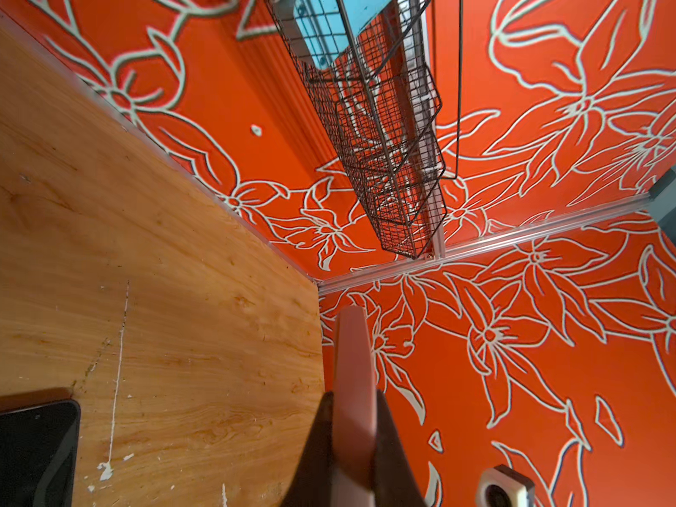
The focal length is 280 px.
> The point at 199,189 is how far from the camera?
It's about 48.6 cm away.
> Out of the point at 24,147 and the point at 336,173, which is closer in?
The closer one is the point at 24,147.
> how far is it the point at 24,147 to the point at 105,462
roughly 28.5 cm
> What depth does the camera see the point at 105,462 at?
Maybe 27.6 cm.
